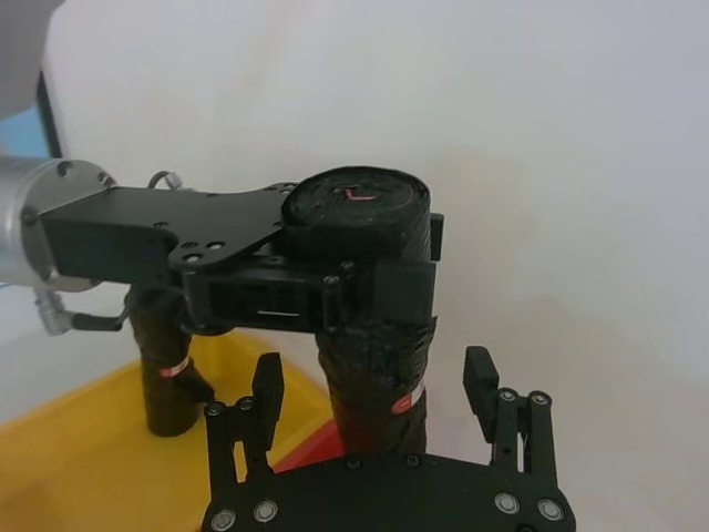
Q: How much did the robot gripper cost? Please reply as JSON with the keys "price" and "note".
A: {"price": null, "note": "The photo doesn't show what the gripper cost, so I can't tell."}
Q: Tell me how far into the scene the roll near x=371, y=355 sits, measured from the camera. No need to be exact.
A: Its depth is about 0.15 m.
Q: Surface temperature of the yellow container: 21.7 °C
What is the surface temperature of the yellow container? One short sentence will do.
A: The yellow container's surface temperature is 21.7 °C.
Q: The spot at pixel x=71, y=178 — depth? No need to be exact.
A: Close to 0.19 m.
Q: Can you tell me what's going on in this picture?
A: A black robotic gripper is holding a dark, wrapped cylinder in front of a pale background, with another gripper's fingers in the foreground and a similar dark cylinder by a yellow container.
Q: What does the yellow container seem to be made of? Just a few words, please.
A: Probably plastic
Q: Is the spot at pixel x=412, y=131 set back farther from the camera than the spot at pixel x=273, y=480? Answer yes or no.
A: Yes
